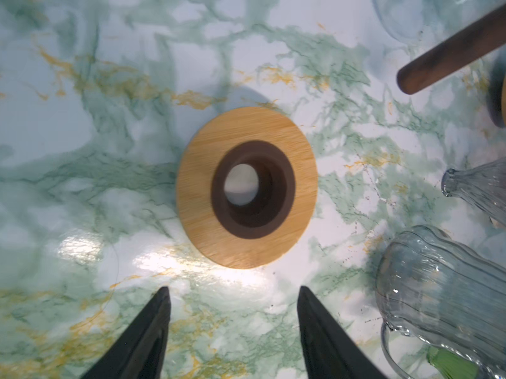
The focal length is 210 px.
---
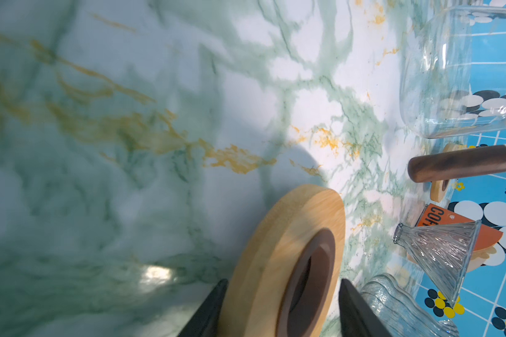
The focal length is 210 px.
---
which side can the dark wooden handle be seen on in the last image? right
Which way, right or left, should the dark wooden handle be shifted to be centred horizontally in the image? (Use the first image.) left
